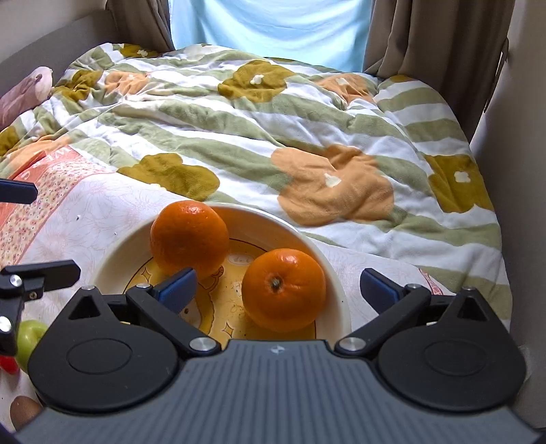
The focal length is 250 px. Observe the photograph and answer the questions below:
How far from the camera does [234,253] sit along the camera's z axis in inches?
8.54

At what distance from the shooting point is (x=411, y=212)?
1.608ft

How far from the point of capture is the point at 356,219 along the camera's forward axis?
497 millimetres

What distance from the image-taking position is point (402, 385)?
0.039 m

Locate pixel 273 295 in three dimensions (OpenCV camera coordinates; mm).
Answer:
(-1, 53, 153)

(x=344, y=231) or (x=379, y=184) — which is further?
(x=379, y=184)

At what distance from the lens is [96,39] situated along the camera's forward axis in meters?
0.950

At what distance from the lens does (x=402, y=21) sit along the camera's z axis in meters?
0.655

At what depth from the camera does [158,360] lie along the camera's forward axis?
47mm

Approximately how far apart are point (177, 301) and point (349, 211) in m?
0.441

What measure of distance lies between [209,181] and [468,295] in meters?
0.512

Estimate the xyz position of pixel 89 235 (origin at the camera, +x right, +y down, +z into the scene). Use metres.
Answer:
(-0.206, 0.028, 0.226)

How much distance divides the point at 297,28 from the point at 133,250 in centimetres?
132.6

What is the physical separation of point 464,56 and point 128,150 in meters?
1.313

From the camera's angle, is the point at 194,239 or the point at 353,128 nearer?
the point at 194,239

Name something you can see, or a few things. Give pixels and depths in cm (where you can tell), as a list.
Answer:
- stem-up orange (283, 290): 15.3 cm
- green apple (31, 338)
- cream plate (116, 253): 18.1 cm

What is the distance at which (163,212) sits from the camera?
0.181 m

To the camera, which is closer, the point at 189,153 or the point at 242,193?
the point at 242,193
